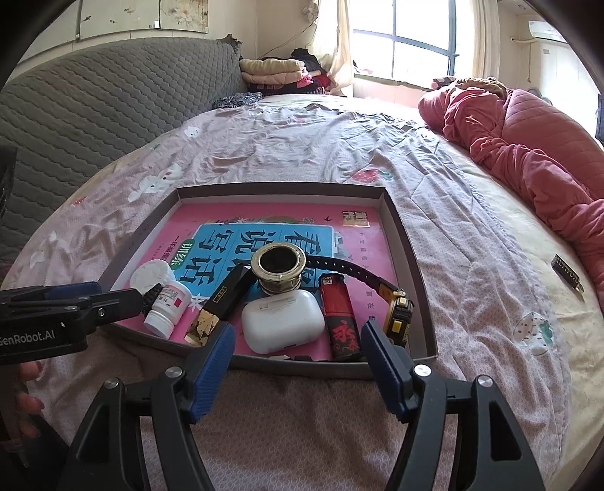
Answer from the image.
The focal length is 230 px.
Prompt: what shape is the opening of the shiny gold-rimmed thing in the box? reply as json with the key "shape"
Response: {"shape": "round"}

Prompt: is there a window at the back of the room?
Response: yes, there's a bright window at the back with curtains beside it.

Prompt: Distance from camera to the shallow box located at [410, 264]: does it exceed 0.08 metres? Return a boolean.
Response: True

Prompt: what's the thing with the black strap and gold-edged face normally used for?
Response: telling the time

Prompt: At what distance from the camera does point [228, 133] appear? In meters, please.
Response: About 0.586 metres.

